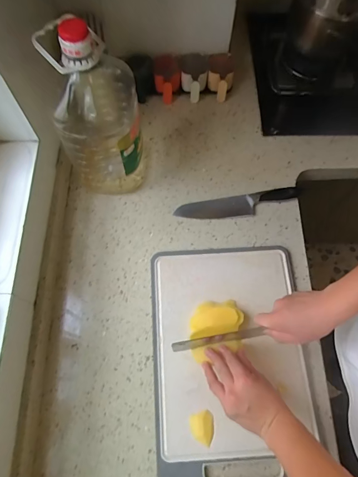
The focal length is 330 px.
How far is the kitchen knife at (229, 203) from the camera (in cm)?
73.9
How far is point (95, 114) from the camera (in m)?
0.56
